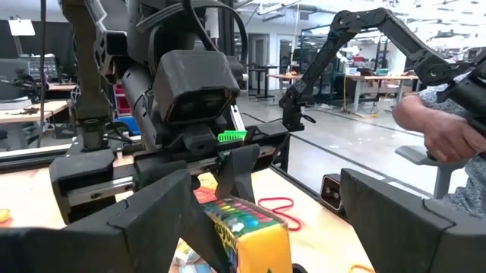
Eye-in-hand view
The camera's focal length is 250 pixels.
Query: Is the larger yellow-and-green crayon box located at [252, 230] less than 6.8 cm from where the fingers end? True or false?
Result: true
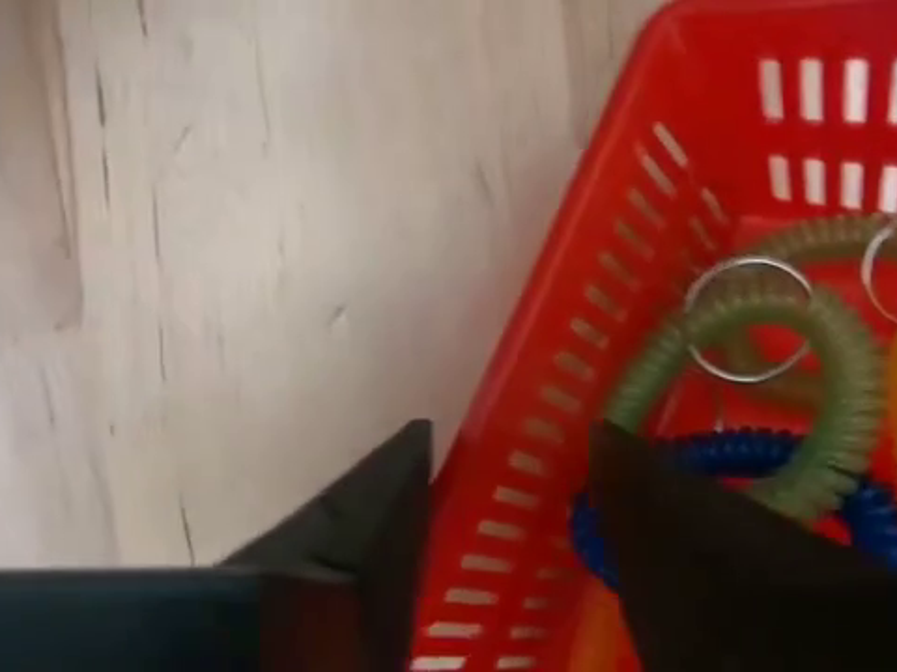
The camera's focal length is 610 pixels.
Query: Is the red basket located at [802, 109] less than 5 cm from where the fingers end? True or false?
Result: false
